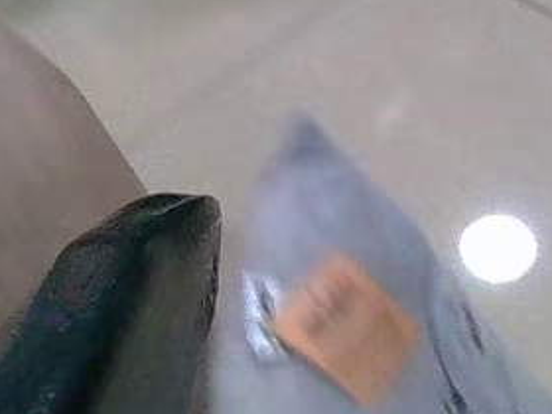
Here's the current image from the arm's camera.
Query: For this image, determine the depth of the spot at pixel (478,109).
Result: 805 mm
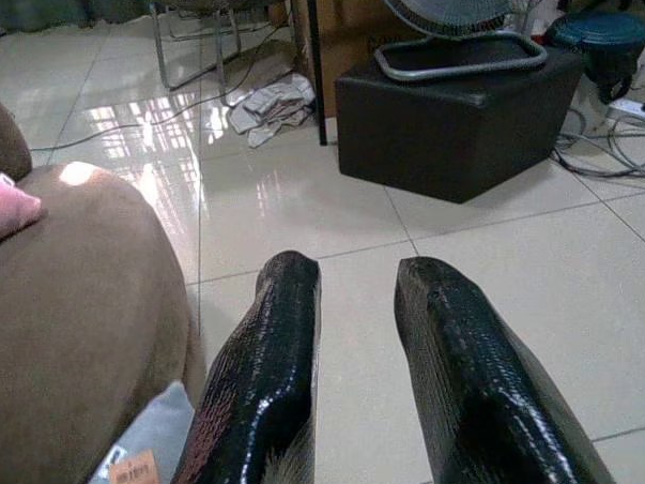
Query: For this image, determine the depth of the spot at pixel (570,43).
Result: 1109 mm
